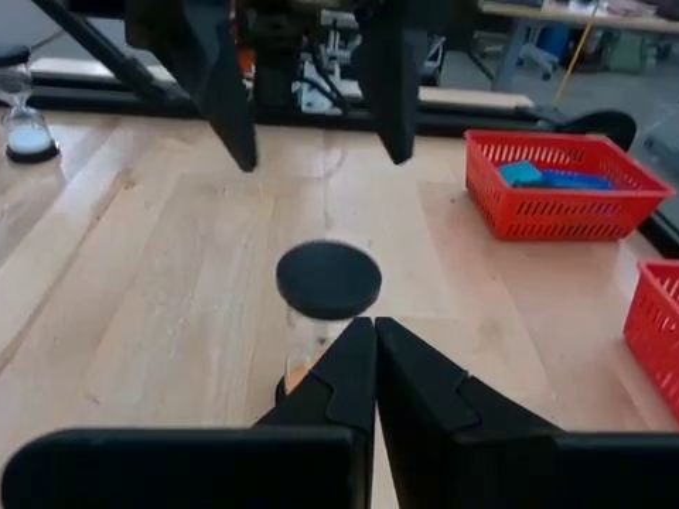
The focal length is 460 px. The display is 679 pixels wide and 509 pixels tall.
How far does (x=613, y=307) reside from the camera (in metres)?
0.347

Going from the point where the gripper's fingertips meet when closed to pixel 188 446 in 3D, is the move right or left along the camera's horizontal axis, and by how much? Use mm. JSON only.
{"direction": "left", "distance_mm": 19}

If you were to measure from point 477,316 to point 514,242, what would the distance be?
0.354 ft

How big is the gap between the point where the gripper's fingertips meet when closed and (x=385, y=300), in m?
0.225

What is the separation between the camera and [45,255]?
33.7 centimetres

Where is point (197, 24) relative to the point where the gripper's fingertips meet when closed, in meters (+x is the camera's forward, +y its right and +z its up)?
(0.044, -0.056, 0.097)

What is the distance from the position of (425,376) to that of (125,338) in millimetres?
258

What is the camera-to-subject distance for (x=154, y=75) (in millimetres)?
538

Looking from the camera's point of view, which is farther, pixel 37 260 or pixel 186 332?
pixel 37 260

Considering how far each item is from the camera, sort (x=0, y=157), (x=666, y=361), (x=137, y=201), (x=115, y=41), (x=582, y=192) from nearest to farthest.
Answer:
(x=666, y=361) < (x=582, y=192) < (x=137, y=201) < (x=0, y=157) < (x=115, y=41)

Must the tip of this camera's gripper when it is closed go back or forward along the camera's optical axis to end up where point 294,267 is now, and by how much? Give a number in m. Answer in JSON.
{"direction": "forward", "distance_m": 0.087}

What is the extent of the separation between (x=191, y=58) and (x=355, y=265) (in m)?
0.103

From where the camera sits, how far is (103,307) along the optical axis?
0.301 meters

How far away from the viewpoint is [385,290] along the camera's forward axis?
0.340 m

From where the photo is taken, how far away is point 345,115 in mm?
551

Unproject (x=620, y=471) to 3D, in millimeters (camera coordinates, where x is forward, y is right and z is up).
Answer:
(36, 22, -17)

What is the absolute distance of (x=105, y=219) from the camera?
377mm

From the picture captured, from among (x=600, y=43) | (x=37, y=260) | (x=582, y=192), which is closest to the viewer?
(x=37, y=260)

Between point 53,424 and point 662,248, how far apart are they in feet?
1.560

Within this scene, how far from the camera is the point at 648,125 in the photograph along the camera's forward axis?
9.042 feet

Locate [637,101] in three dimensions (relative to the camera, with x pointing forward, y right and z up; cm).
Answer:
(309.5, 198.5, 102.4)

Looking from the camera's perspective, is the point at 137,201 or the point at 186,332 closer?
the point at 186,332

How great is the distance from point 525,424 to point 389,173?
0.441 metres

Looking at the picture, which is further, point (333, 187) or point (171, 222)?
point (333, 187)

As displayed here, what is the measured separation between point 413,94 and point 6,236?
1.096 feet

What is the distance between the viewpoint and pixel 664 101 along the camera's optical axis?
3.133 meters

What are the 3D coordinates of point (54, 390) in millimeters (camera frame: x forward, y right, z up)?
(249, -159, -76)
